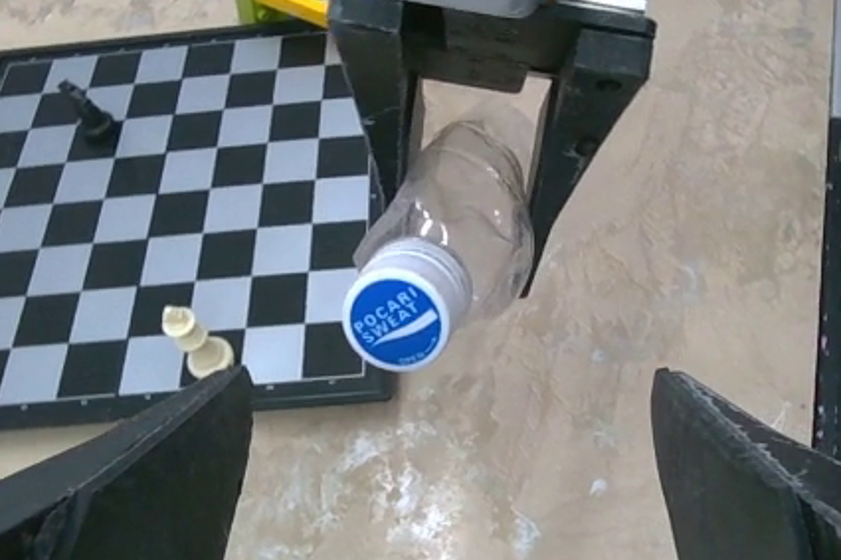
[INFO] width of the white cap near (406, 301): 3 cm
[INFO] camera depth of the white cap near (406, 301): 20 cm
